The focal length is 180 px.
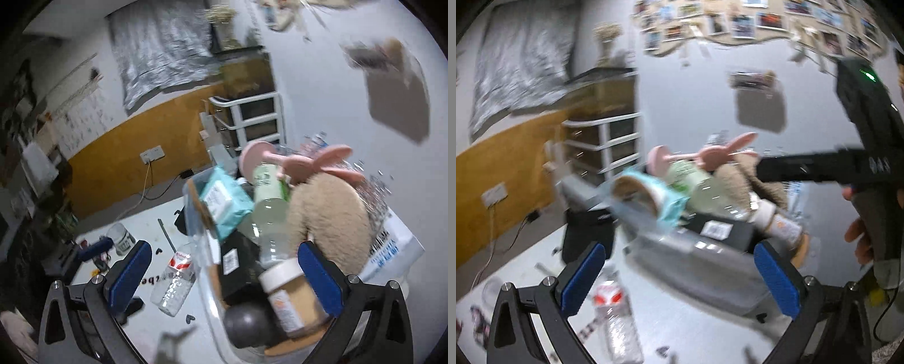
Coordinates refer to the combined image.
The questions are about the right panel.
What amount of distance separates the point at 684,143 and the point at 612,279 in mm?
512

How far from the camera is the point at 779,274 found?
0.071 m

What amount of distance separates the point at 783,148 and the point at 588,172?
73.9 cm

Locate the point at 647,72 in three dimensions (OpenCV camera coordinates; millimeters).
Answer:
(-128, -439, 606)

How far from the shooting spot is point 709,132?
58.1 centimetres

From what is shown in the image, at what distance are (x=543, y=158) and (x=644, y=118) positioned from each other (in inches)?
26.46

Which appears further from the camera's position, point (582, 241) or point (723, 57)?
point (723, 57)

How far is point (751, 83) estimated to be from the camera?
389mm

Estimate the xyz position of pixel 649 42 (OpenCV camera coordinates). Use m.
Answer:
(-0.120, -0.553, 0.534)

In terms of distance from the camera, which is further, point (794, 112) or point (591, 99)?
point (591, 99)

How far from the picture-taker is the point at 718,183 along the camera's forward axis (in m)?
0.321

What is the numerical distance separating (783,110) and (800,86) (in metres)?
0.092

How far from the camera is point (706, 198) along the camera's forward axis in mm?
312

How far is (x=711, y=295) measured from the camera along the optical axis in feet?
0.980

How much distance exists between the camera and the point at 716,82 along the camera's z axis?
1.613 feet

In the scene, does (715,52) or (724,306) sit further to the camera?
(715,52)

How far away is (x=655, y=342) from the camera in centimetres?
22.8
